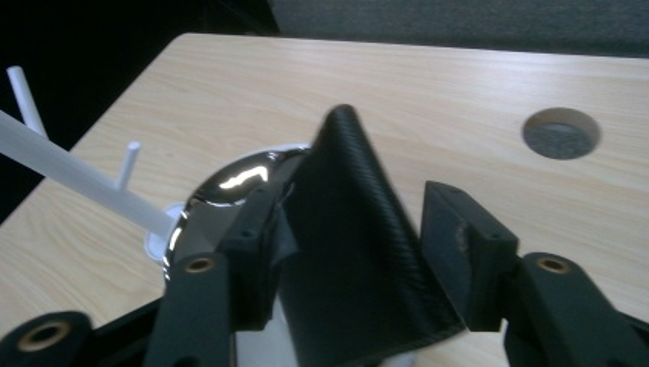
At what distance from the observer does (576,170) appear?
0.233 m

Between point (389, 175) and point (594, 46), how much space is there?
4.441 ft

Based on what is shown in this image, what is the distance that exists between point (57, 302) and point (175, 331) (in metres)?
0.377

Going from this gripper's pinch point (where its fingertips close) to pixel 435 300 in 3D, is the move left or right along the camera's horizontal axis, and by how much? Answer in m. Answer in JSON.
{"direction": "right", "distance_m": 0.022}

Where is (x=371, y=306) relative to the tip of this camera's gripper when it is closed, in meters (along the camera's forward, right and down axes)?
(0.013, 0.009, 0.040)

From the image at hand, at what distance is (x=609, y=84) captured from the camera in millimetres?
257

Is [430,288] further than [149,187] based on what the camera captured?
No

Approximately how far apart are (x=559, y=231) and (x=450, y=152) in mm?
94

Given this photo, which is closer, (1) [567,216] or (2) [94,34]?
(1) [567,216]

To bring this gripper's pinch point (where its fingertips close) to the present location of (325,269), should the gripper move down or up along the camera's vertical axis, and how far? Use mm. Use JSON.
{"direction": "down", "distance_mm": 30}

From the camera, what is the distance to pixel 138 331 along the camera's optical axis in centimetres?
6.3

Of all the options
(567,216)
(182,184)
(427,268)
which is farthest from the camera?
(182,184)

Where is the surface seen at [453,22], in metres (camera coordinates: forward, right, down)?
(1.334, 0.524, -0.651)

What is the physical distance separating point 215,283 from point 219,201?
106 mm

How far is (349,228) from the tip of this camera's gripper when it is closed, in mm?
23

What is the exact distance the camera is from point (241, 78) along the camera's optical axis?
41.8 centimetres

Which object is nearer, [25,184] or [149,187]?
[149,187]

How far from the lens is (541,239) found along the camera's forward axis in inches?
8.59

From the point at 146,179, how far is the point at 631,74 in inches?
18.31

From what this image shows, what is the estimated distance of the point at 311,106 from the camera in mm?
353

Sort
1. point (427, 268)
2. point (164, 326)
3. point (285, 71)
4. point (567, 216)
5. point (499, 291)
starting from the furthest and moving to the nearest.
1. point (285, 71)
2. point (567, 216)
3. point (427, 268)
4. point (499, 291)
5. point (164, 326)

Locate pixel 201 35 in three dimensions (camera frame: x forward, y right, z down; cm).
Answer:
(50.9, -18.8, -22.7)

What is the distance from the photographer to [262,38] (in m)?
0.449

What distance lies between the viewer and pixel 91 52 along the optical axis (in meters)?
1.031

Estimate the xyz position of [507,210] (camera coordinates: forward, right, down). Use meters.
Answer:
(0.234, 0.130, 0.019)

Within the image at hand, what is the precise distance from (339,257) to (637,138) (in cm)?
24.0

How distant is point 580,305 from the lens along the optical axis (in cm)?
5.6
